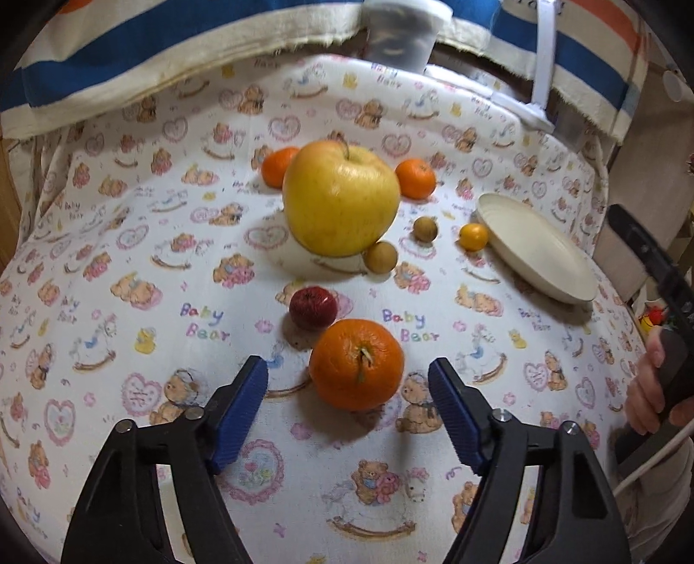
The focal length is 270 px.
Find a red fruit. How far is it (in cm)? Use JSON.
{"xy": [312, 306], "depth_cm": 14.3}
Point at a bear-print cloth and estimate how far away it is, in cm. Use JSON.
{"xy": [160, 267], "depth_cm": 16.6}
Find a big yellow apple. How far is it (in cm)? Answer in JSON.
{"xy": [341, 195], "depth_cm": 15.4}
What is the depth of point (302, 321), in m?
0.145
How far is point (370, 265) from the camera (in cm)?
19.3
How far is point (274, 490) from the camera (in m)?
0.093
